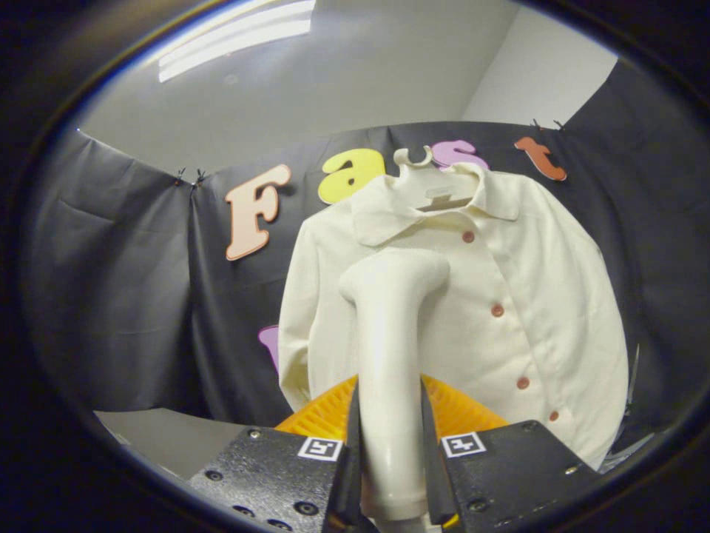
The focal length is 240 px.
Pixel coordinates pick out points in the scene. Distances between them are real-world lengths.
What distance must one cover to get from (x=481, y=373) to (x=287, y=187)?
2.658 ft

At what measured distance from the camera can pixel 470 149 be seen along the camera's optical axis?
29.66 inches

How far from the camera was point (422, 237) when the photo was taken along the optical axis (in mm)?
268

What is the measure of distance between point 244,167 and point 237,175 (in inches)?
1.90

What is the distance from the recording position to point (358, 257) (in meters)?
0.275

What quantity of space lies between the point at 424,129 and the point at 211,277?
102.6 cm

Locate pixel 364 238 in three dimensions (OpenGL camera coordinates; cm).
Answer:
(1.0, 3.7, -28.4)

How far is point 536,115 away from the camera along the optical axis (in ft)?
2.985

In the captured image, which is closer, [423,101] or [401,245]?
[401,245]

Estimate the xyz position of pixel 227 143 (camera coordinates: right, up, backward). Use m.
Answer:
(-1.155, 1.210, -1.621)

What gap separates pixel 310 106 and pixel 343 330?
2.080 meters

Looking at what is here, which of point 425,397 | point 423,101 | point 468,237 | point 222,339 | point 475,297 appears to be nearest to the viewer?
point 425,397

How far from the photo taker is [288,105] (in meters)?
1.474

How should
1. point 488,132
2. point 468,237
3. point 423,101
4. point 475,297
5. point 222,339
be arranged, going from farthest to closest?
1. point 423,101
2. point 488,132
3. point 222,339
4. point 468,237
5. point 475,297

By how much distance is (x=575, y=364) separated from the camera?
16.5cm

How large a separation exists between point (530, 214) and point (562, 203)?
604 mm

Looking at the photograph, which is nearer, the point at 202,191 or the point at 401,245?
the point at 401,245

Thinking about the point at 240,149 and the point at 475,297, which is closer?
the point at 475,297

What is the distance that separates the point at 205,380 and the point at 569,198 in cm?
139.0

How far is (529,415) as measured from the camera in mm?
151

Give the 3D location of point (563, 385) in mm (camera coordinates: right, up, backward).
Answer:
(221, -150, -158)

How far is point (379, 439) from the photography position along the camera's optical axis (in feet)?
0.268

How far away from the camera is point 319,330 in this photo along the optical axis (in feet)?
0.817
